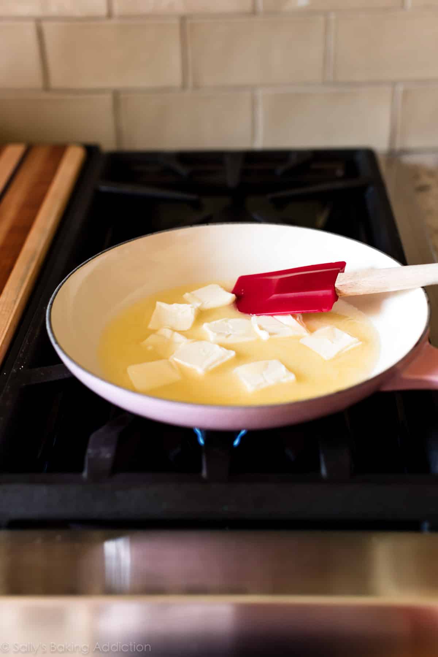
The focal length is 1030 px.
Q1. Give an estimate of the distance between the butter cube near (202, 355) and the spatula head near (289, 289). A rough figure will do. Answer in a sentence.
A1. That's roughly 4in.

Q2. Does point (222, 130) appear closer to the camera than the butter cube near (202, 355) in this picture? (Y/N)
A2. N.

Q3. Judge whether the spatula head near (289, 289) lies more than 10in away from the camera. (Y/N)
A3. Y.

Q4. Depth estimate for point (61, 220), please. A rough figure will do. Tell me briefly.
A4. 35in, roughly.

